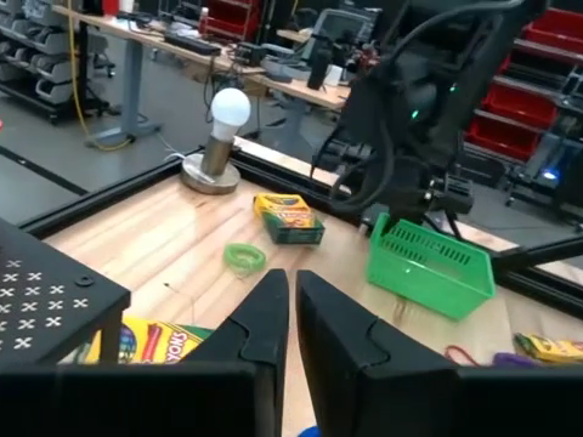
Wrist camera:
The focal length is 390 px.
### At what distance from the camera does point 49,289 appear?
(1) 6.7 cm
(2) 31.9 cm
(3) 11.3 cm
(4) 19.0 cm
4

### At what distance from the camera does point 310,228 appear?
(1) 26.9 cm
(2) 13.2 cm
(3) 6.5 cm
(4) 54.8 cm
4

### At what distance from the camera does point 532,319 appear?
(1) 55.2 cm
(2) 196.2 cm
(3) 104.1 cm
1

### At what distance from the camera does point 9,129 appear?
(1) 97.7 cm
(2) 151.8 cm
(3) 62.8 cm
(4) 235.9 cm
4

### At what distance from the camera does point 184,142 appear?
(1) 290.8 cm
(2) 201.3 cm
1

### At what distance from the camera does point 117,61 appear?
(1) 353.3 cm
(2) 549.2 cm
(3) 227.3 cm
1

